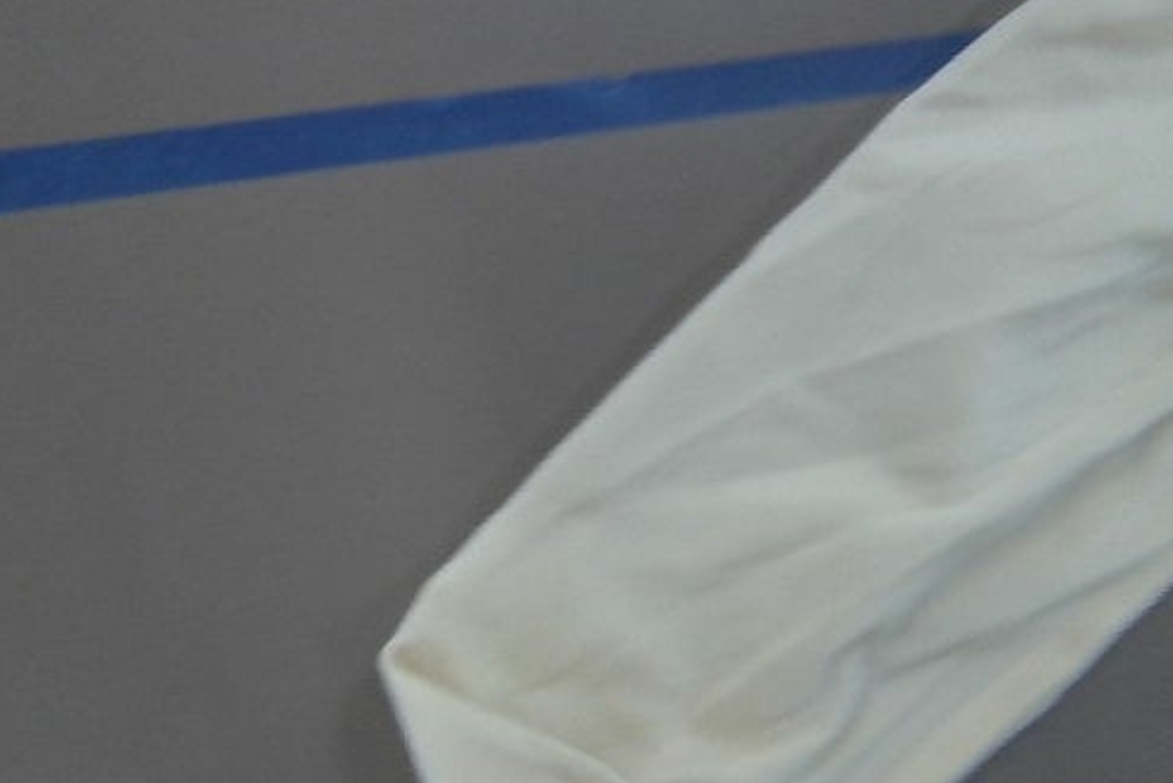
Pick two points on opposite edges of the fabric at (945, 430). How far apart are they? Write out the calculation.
Real size ≈ 10.7 cm
Edge pixels: (763, 239), (1128, 622)
Apparent size = √((1128 - 763)² + (622 - 239)²) = 529 px
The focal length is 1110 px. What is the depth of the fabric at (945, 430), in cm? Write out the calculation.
Distance from the camera = focal length · real size / apparent size = 1110 · 10.7 / 529 = 22.5 cm
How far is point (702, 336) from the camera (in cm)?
20.5
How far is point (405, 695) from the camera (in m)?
0.185
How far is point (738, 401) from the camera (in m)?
0.205
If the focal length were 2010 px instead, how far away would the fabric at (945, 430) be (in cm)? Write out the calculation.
Distance from the camera = focal length · real size / apparent size = 2010 · 10.7 / 529 = 40.7 cm
